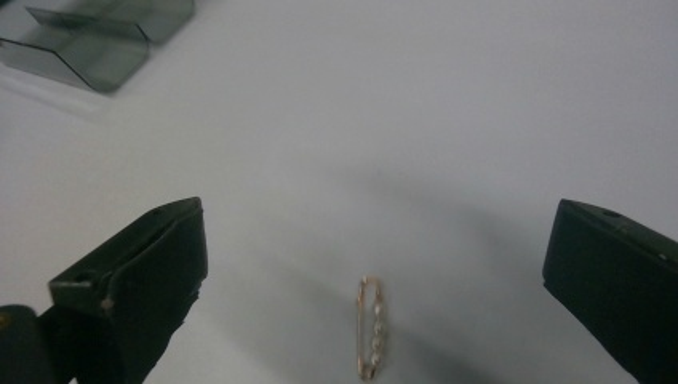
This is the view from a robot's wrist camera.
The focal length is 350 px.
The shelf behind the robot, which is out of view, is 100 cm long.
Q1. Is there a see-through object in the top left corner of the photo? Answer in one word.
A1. Yes

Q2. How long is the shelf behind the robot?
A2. The shelf behind the robot is 100 cm long.

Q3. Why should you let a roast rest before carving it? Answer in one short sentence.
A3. Resting helps the meat keep more of its juices when it is cut.

Q4. What distance is the spot at (303, 207) from the camera at?
A4. 0.171 m

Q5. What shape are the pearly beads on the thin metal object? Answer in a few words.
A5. Small and rounded

Q6. Next, the distance between the small gold-coloured safety pin at (368, 328) and the spot at (544, 114).
A6. 0.129 m

Q7. In terms of depth, which comes first from the camera: the spot at (414, 141) or the small gold-coloured safety pin at (368, 328)?
A7. the small gold-coloured safety pin at (368, 328)

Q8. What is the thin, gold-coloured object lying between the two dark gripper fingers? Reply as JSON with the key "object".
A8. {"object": "safety pin"}

Q9. is the spot at (98, 216) closer than 0.47 m to the camera
A9. yes

